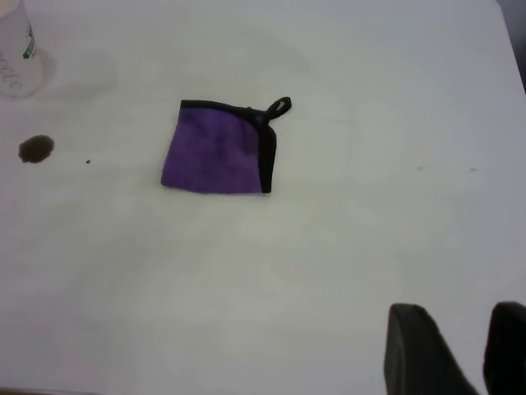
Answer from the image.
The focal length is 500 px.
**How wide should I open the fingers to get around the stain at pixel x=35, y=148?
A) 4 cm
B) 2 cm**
A)

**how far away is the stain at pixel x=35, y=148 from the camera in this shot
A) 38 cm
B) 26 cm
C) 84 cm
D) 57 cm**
D)

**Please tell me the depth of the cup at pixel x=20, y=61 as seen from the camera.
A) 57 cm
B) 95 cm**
A)

